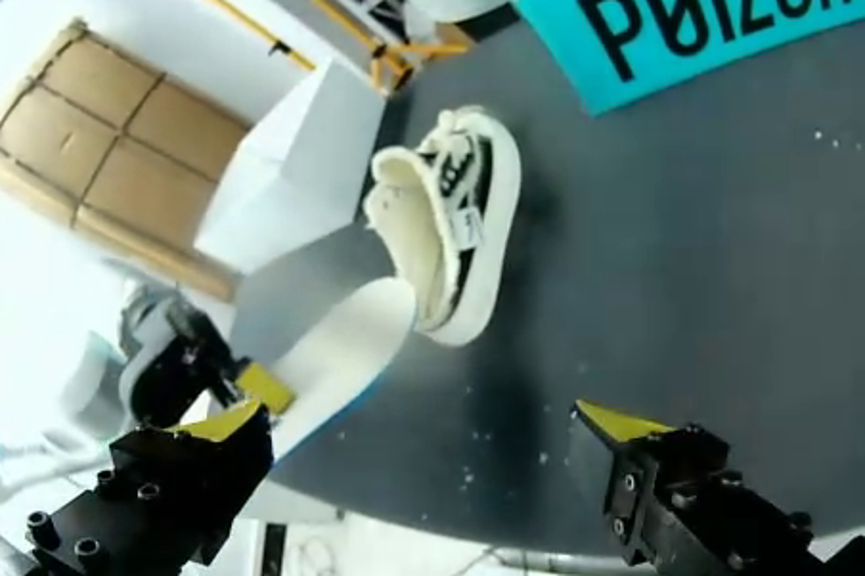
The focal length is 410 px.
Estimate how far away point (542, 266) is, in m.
0.34
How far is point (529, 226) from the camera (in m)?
0.37
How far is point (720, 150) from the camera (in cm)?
25.6
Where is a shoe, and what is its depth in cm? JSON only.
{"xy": [441, 205], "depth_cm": 32.5}
